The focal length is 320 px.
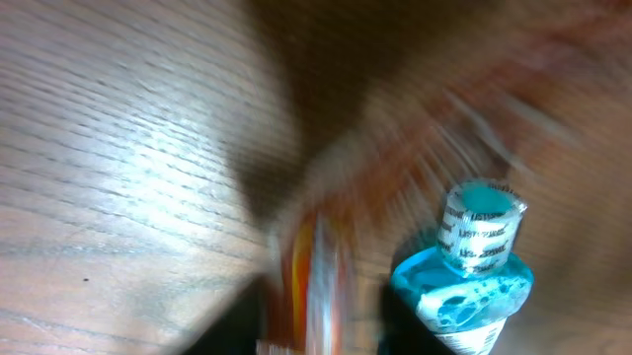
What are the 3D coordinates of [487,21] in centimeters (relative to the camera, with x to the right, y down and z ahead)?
(6.3, -5.8, 11.8)

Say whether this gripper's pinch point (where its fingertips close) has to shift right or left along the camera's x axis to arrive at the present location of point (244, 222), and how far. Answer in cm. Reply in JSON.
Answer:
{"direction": "left", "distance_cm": 3.4}

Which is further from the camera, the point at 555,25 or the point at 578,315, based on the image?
the point at 578,315

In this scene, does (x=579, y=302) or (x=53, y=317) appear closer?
(x=53, y=317)

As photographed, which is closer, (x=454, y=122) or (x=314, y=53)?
(x=314, y=53)

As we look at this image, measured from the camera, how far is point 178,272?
0.161 metres

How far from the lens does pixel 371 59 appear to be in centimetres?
11.9

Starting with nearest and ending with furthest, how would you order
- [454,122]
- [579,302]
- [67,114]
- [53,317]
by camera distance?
[67,114] → [454,122] → [53,317] → [579,302]

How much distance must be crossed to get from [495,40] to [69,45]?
149 mm

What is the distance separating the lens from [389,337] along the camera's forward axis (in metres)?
0.083

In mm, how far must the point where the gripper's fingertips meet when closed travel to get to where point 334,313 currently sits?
106

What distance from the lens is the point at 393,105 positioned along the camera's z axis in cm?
13.1

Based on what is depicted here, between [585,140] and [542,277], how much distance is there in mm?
111

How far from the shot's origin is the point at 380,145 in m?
0.140

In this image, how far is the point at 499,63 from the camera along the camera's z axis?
0.128m

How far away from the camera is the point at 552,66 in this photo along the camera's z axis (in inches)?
5.24

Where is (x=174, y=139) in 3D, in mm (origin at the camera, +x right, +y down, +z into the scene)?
(-55, -15, 122)

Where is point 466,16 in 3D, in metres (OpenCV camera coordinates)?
(0.054, -0.059, 0.116)

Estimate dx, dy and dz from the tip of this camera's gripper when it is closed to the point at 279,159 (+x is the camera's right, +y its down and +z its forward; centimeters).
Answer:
(-1.5, -4.2, 4.0)

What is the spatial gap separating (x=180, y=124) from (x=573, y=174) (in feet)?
0.641

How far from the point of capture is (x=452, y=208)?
14.5cm

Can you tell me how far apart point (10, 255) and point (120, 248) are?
0.144 feet

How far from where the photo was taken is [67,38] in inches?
3.89

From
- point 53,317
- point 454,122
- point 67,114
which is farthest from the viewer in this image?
point 53,317

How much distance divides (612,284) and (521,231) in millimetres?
129

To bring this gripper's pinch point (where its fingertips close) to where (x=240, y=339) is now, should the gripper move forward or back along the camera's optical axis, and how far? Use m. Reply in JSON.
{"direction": "back", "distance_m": 0.020}

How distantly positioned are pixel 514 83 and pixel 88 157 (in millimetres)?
174
